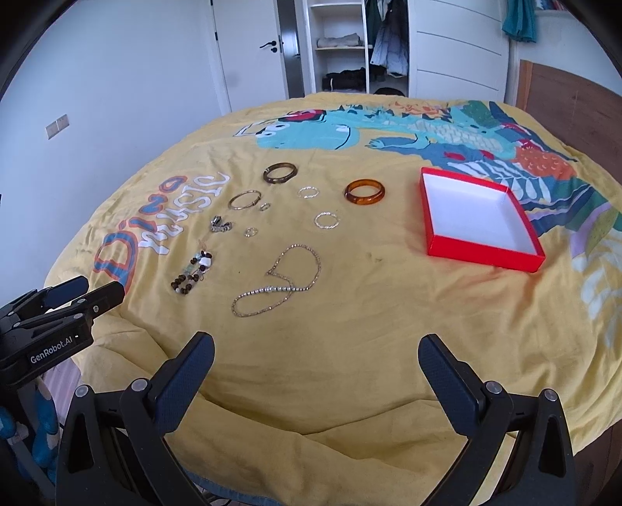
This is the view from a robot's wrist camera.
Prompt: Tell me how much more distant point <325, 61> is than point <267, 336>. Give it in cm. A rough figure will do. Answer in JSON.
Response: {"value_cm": 113}

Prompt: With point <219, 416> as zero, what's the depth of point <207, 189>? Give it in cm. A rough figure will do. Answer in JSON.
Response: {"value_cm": 31}

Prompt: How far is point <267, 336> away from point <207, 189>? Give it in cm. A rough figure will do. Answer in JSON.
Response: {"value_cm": 40}

